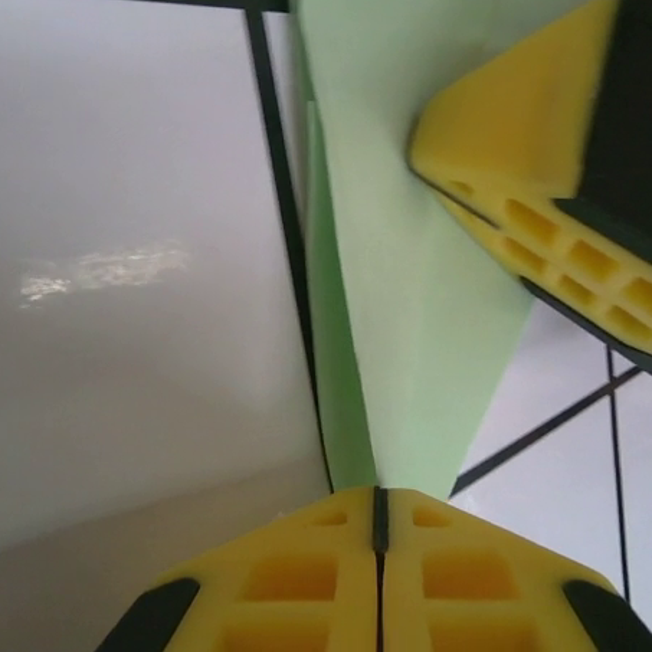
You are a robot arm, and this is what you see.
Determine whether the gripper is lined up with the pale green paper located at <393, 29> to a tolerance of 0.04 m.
No
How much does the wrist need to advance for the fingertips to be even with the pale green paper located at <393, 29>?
5.3 cm
